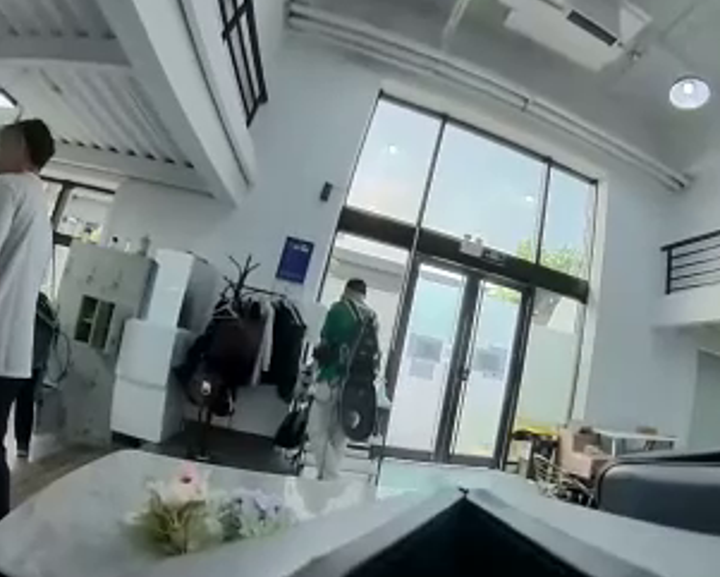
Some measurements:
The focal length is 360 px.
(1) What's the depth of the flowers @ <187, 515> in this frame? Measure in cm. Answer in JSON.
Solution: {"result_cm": 56}
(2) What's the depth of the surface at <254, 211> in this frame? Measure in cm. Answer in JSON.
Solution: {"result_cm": 384}
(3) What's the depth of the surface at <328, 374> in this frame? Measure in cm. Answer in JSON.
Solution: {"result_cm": 244}
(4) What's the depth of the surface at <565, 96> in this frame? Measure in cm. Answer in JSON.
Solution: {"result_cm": 423}
